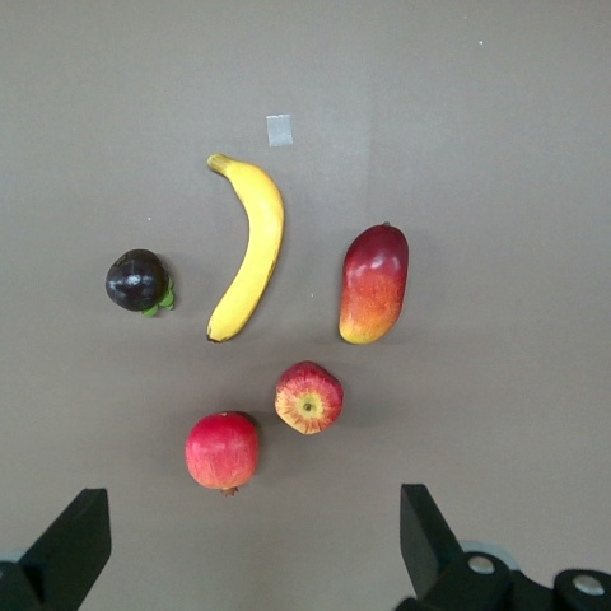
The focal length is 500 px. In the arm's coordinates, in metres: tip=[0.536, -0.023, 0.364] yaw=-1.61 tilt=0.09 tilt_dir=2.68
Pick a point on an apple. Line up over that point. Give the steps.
Apple: at (308, 397)
Spot straight below the gripper: (292, 309)
Offset right in the image ≈ 0.016 m
Offset up in the image ≈ -0.077 m
Image right, in the arm's axes = (cos(yaw), sin(yaw)) = (cos(-1.61), sin(-1.61)) = (-0.039, -0.999)
Image up, in the arm's axes = (-sin(yaw), cos(yaw)) = (0.999, -0.039)
Move = offset right * image right + offset up * image up = 0.016 * (-0.039, -0.999) + (-0.077) * (0.999, -0.039) = (-0.078, -0.013) m
Target = tip + move = (0.536, -0.023) + (-0.078, -0.013) = (0.458, -0.036) m
Length of the move = sqrt((-0.078)^2 + (-0.013)^2) = 0.079 m
Lined up before moving (within 0.02 m)? 0.079 >= 0.02, so no
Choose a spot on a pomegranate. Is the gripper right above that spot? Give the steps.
Pomegranate: at (222, 444)
Spot straight below the gripper: (292, 309)
Offset right in the image ≈ -0.071 m
Offset up in the image ≈ -0.126 m
Image right, in the arm's axes = (cos(yaw), sin(yaw)) = (cos(-1.61), sin(-1.61)) = (-0.039, -0.999)
Image up, in the arm's axes = (-sin(yaw), cos(yaw)) = (0.999, -0.039)
Move = offset right * image right + offset up * image up = -0.071 * (-0.039, -0.999) + (-0.126) * (0.999, -0.039) = (-0.123, 0.076) m
Target = tip + move = (0.536, -0.023) + (-0.123, 0.076) = (0.413, 0.053) m
Length of the move = sqrt((-0.123)^2 + 0.076^2) = 0.145 m
Lined up (within 0.02 m)? 0.145 >= 0.02, so no
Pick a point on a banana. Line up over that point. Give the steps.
Banana: at (257, 194)
Spot straight below the gripper: (292, 309)
Offset right in the image ≈ -0.032 m
Offset up in the image ≈ 0.120 m
Image right, in the arm's axes = (cos(yaw), sin(yaw)) = (cos(-1.61), sin(-1.61)) = (-0.039, -0.999)
Image up, in the arm's axes = (-sin(yaw), cos(yaw)) = (0.999, -0.039)
Move = offset right * image right + offset up * image up = -0.032 * (-0.039, -0.999) + 0.120 * (0.999, -0.039) = (0.121, 0.027) m
Target = tip + move = (0.536, -0.023) + (0.121, 0.027) = (0.657, 0.004) m
Length of the move = sqrt(0.121^2 + 0.027^2) = 0.124 m
Lined up before moving (within 0.02 m)? 0.124 >= 0.02, so no
